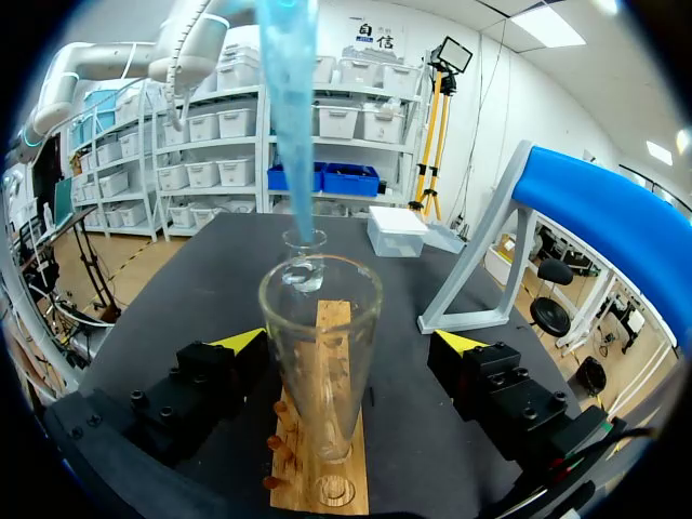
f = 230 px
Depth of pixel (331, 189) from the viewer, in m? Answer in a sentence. Pixel (331, 189) sits about 1.65m away.
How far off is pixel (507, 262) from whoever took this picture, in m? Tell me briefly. Around 1.69m.
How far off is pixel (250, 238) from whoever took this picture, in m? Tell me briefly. Somewhere near 0.48m.
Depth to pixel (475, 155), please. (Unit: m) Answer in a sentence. Its depth is about 2.08m.
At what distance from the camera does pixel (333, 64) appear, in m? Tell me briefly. Close to 1.22m.
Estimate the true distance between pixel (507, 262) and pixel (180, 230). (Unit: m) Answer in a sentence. It comes to 3.12m.
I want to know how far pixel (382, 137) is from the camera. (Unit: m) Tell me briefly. Roughly 1.50m from the viewpoint.
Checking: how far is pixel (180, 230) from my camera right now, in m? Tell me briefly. Approximately 1.81m.
